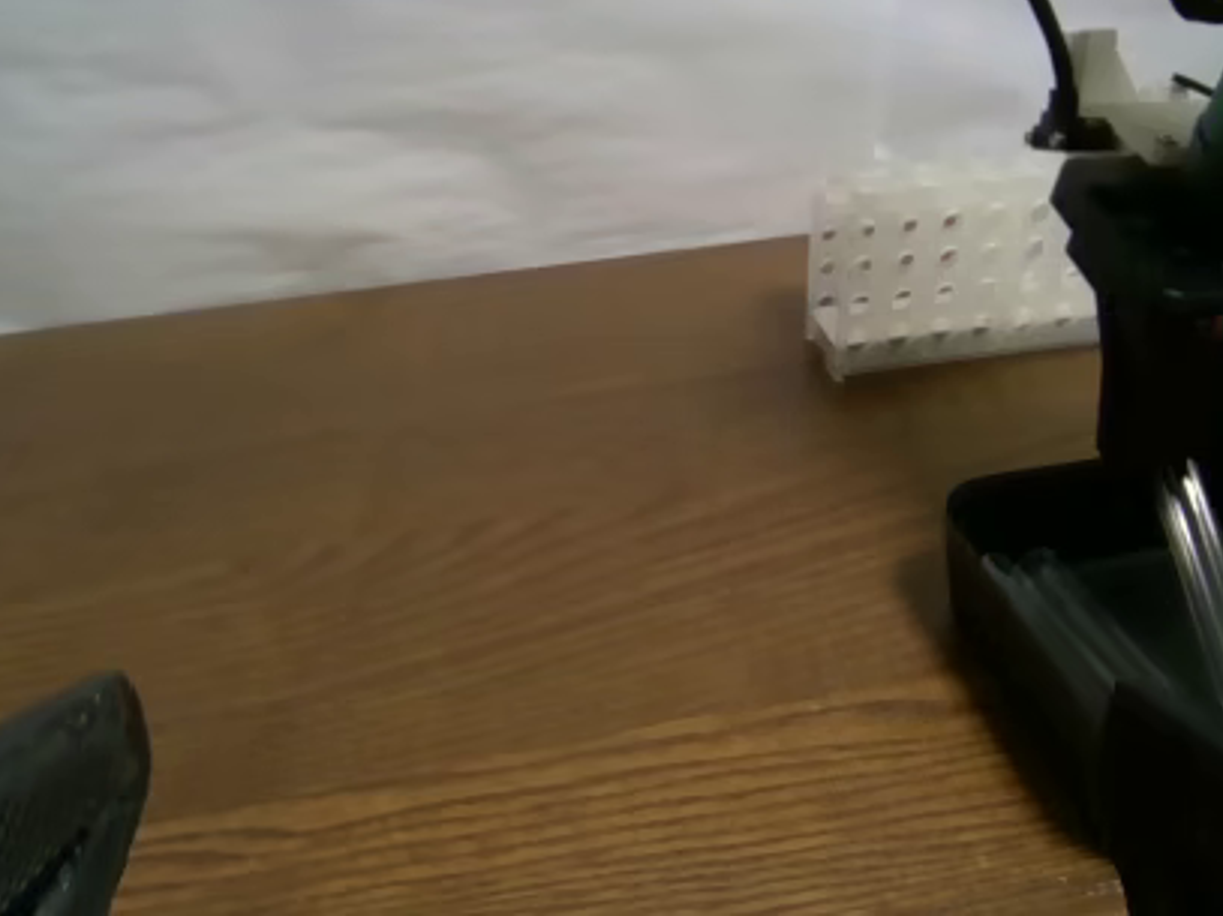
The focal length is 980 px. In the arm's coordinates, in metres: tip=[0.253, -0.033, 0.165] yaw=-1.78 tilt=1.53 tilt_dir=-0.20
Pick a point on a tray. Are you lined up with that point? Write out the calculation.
Tray: pixel (1029, 599)
Where the gripper would land if it went straight down: below the picture
Offset right in the picture: about 0.112 m
Offset up in the picture: about 0.164 m
Picture right, in the arm's axes = (cos(yaw), sin(yaw)) = (cos(-1.78), sin(-1.78)) = (-0.208, -0.978)
Picture up, in the arm's axes = (-sin(yaw), cos(yaw)) = (0.978, -0.208)
Move = offset right * picture right + offset up * picture up = 0.112 * (-0.208, -0.978) + 0.164 * (0.978, -0.208) = (0.137, -0.144) m
Target = tip + move = (0.253, -0.033) + (0.137, -0.144) = (0.390, -0.177) m
Length of the move = sqrt(0.137^2 + (-0.144)^2) = 0.199 m
Lined up (within 0.02 m)? 0.199 >= 0.02, so no
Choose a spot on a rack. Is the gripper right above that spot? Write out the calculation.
Rack: pixel (936, 271)
Where the gripper would land if it went straight down: below the picture
Offset right in the picture: about 0.137 m
Offset up in the picture: about 0.380 m
Picture right, in the arm's axes = (cos(yaw), sin(yaw)) = (cos(-1.78), sin(-1.78)) = (-0.208, -0.978)
Picture up, in the arm's axes = (-sin(yaw), cos(yaw)) = (0.978, -0.208)
Move = offset right * picture right + offset up * picture up = 0.137 * (-0.208, -0.978) + 0.380 * (0.978, -0.208) = (0.343, -0.213) m
Target = tip + move = (0.253, -0.033) + (0.343, -0.213) = (0.596, -0.246) m
Length of the move = sqrt(0.343^2 + (-0.213)^2) = 0.404 m
Lined up (within 0.02 m)? 0.404 >= 0.02, so no
